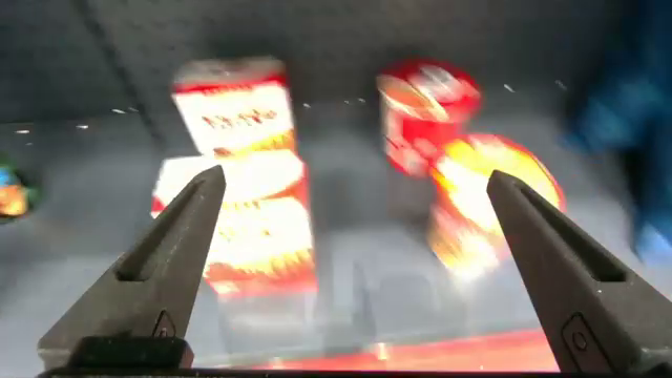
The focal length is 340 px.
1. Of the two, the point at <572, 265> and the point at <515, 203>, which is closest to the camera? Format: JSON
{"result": "point at <572, 265>"}
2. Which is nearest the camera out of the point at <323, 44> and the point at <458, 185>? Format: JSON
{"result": "point at <458, 185>"}
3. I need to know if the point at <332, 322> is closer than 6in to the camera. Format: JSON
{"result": false}
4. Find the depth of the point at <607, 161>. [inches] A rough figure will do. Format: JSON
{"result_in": 17}
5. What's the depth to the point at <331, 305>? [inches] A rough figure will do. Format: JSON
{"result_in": 13}
